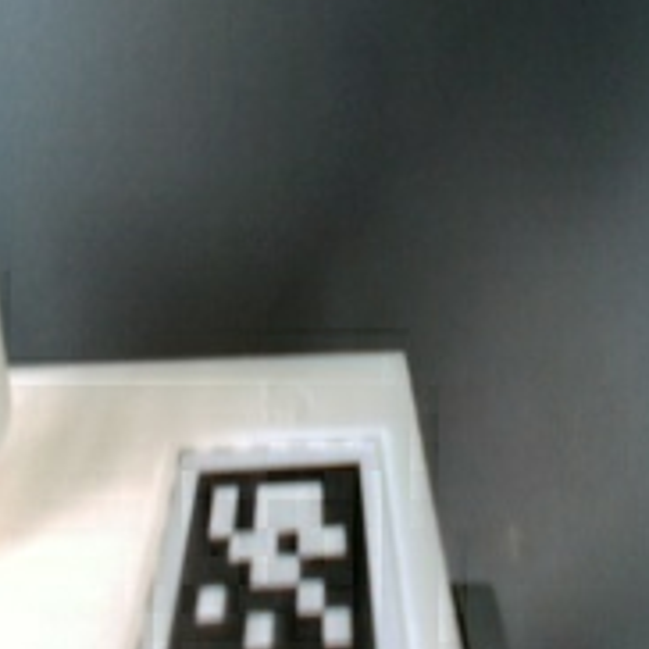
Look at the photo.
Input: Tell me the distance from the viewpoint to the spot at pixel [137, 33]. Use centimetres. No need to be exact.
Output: 11cm.
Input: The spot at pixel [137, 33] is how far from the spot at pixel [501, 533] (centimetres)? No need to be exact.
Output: 10cm.
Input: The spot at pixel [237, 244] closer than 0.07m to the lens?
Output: No.
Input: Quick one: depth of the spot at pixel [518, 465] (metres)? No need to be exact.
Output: 0.12m.
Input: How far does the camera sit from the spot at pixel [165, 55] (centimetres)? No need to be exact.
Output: 11cm.
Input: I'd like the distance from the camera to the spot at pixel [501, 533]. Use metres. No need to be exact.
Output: 0.13m.
